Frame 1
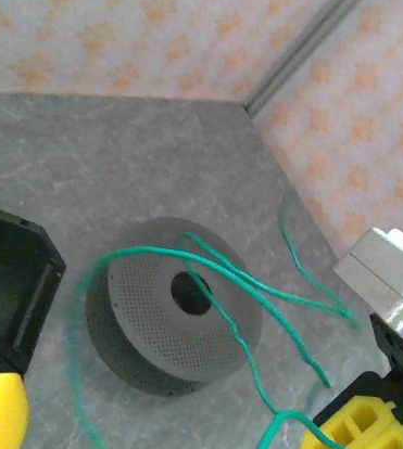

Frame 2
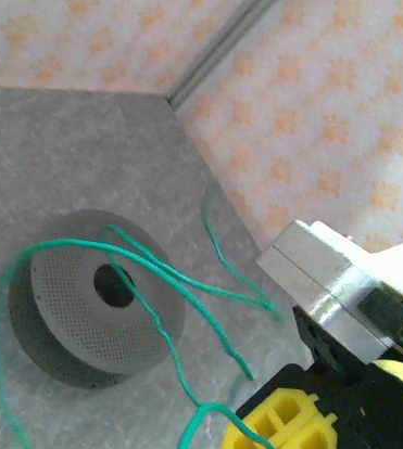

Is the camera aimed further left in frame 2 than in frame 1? No.
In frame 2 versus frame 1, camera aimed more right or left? Right.
